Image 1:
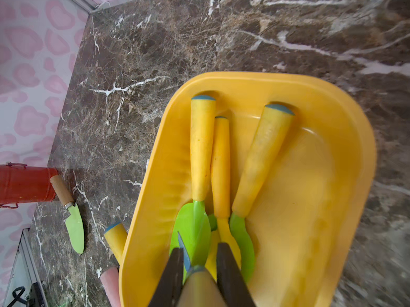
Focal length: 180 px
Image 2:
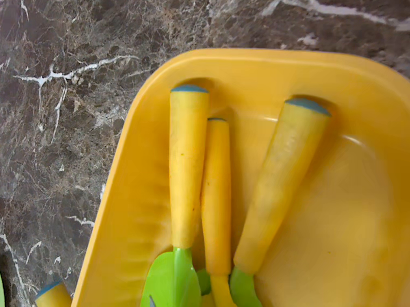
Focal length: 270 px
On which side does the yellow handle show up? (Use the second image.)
Right.

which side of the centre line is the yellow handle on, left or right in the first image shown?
Right.

